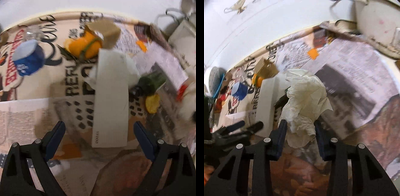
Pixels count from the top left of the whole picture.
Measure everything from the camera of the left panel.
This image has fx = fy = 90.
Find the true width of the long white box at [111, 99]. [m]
0.050 m
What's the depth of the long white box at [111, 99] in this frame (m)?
0.129 m
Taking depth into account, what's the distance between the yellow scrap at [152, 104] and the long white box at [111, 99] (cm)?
9.4 cm
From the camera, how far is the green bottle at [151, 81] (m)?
0.143 m
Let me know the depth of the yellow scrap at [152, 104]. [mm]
160 mm
